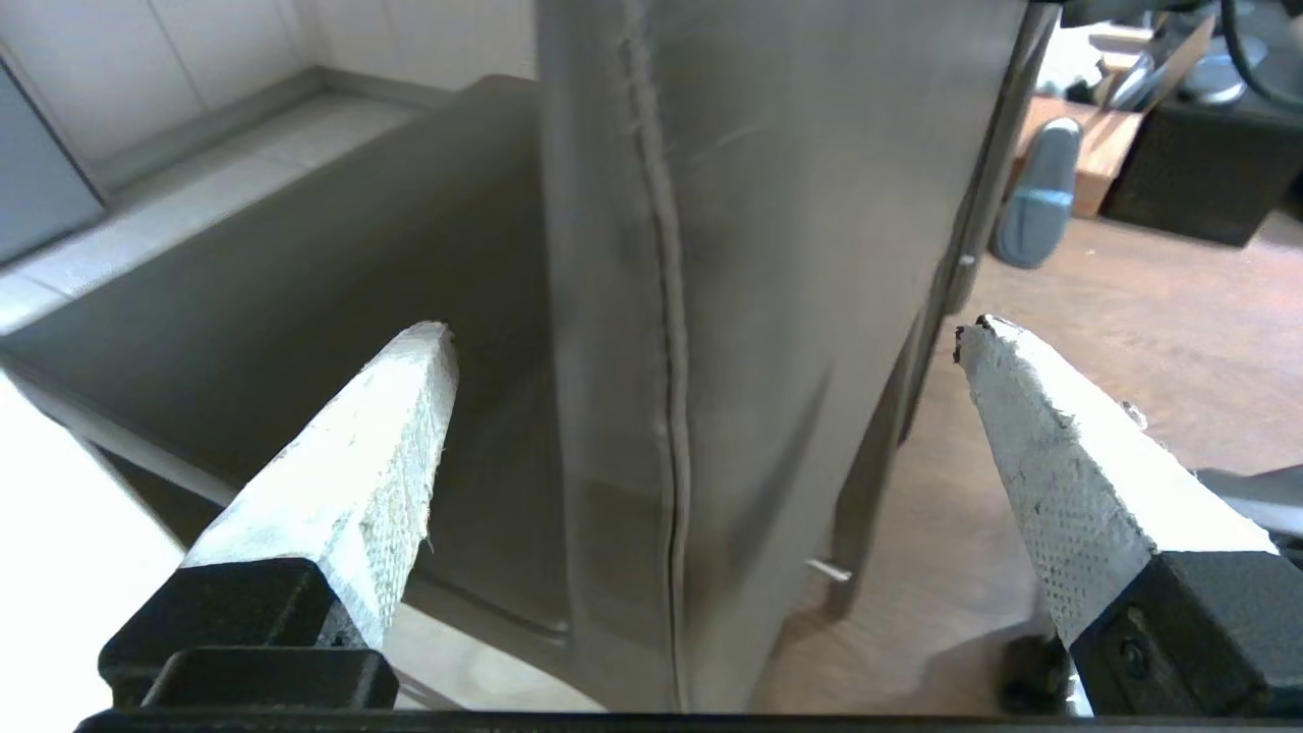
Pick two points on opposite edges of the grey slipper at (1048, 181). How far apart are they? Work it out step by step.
Real size ≈ 28.8 cm
Edge pixels: (1017, 266), (1072, 119)
Size in pixels = √((1072 - 1017)² + (266 - 119)²) = 157 px
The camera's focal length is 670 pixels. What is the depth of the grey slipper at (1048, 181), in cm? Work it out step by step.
Distance from the camera = focal length · real size / size in pixels = 670 · 28.8 / 157 = 122.9 cm
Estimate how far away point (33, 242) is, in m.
1.395
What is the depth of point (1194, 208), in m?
1.292
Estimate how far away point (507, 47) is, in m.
1.561
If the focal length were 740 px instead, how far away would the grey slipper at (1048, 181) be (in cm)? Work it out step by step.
Distance from the camera = focal length · real size / size in pixels = 740 · 28.8 / 157 = 135.7 cm
